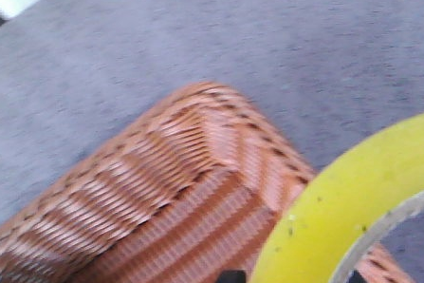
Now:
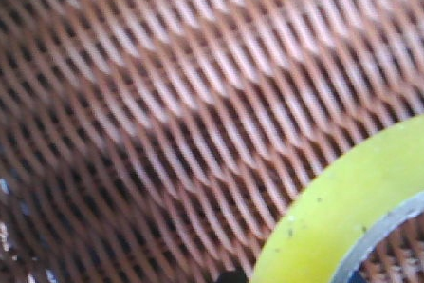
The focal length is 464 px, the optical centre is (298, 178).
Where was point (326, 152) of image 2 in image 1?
out of view
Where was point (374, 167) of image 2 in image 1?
moved
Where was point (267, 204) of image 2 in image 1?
out of view
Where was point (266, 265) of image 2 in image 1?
moved
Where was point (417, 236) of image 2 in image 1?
out of view
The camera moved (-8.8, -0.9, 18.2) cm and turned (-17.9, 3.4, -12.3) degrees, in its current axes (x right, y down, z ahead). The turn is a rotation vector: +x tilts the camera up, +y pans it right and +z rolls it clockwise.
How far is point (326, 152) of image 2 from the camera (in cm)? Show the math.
Same point in image 1: out of view, so can't triangulate
Depth ≈ 15.5 cm
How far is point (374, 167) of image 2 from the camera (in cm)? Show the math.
Same point in image 1: it moved, so can't triangulate
Depth ≈ 9.0 cm
